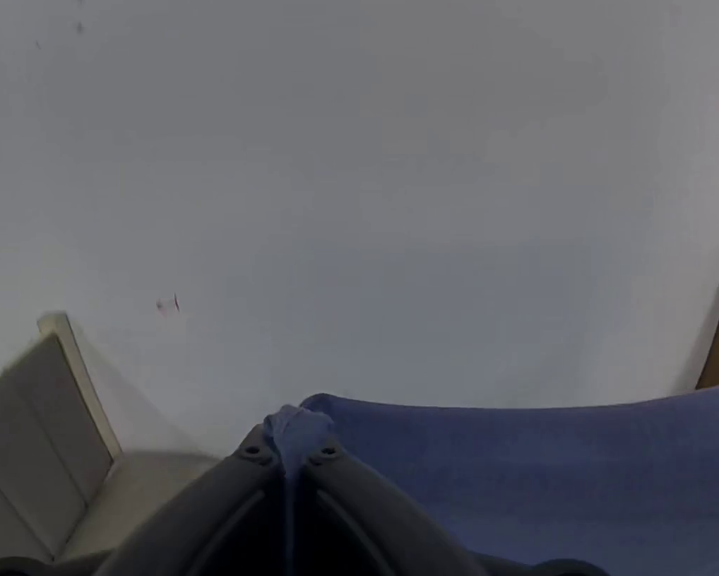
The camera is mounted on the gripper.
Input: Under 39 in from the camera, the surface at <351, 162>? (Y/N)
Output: Y
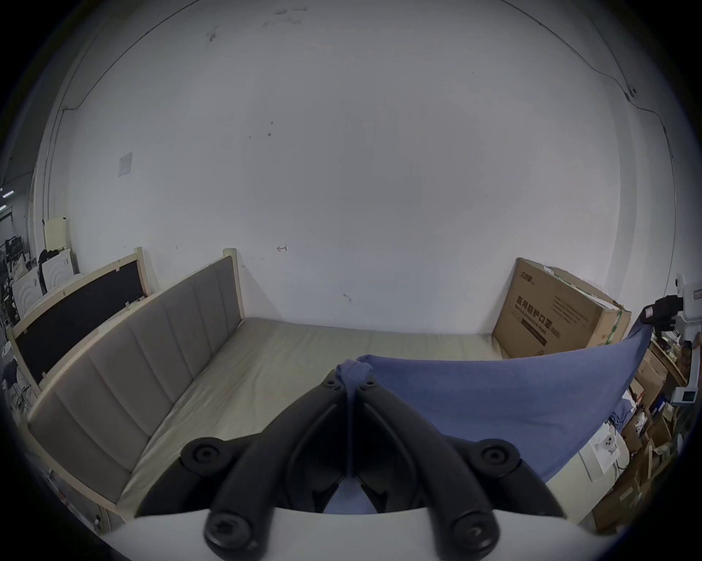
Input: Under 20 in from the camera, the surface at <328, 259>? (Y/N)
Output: N
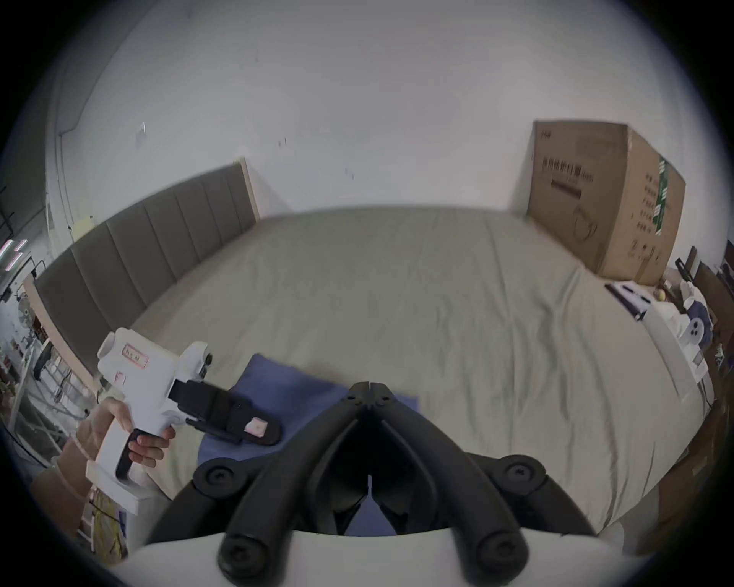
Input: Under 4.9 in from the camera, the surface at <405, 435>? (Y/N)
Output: Y
